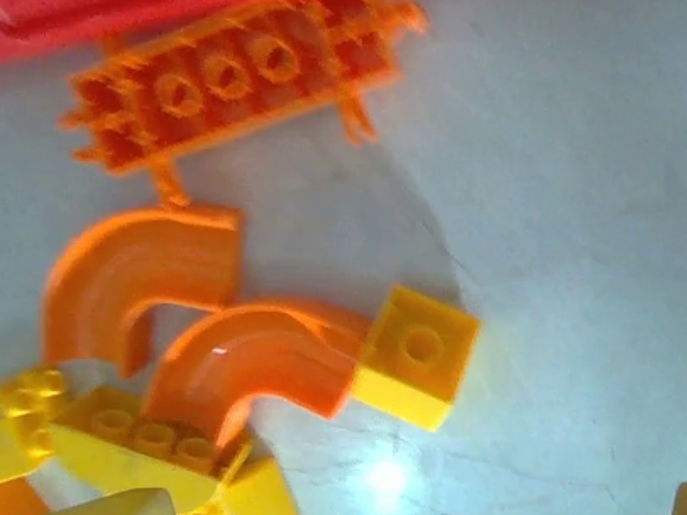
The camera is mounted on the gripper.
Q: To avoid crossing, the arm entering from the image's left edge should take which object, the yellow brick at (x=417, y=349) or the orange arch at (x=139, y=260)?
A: the orange arch
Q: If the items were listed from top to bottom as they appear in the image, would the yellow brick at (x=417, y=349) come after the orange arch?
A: yes
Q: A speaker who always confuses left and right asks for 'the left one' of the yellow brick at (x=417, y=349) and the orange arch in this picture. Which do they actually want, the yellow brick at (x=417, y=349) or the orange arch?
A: the yellow brick
